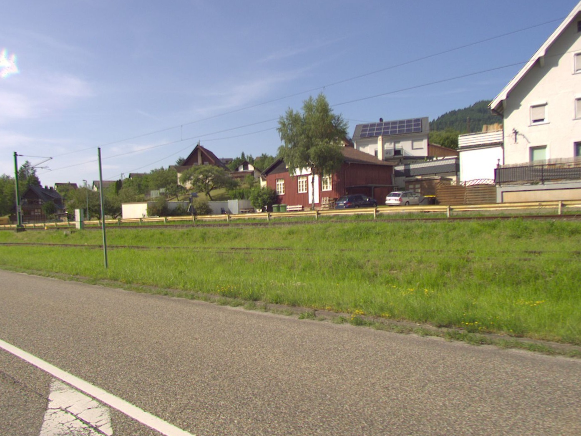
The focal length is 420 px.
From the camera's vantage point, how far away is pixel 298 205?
48230 millimetres

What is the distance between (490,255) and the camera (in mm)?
9973

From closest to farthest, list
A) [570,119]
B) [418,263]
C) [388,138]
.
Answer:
[418,263], [570,119], [388,138]

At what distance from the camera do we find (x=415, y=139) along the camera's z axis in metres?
57.8

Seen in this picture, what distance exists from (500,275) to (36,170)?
44.3 m

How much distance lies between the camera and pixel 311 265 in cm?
1058

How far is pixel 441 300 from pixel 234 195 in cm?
6171

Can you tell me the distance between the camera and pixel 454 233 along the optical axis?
555 inches

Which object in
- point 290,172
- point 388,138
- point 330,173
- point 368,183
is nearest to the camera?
point 330,173

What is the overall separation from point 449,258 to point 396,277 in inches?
49.8

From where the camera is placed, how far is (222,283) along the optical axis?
889cm

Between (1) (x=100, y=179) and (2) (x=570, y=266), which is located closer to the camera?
(2) (x=570, y=266)

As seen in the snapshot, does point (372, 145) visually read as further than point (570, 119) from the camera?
Yes

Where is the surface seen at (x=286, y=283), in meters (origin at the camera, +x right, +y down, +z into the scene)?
(-0.09, 1.38, 9.06)

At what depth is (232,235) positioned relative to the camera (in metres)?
21.1

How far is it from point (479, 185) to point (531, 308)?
89.1 ft

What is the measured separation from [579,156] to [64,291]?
30211 millimetres

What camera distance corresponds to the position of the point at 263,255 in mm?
12215

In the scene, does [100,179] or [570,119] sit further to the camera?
[570,119]

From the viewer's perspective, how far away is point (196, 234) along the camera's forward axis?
22.8 metres

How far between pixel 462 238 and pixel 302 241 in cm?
626

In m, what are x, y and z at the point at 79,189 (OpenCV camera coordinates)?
(-34.93, -4.64, 66.08)

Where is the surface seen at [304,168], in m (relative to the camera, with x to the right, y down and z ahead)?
(1.22, -4.60, 40.09)
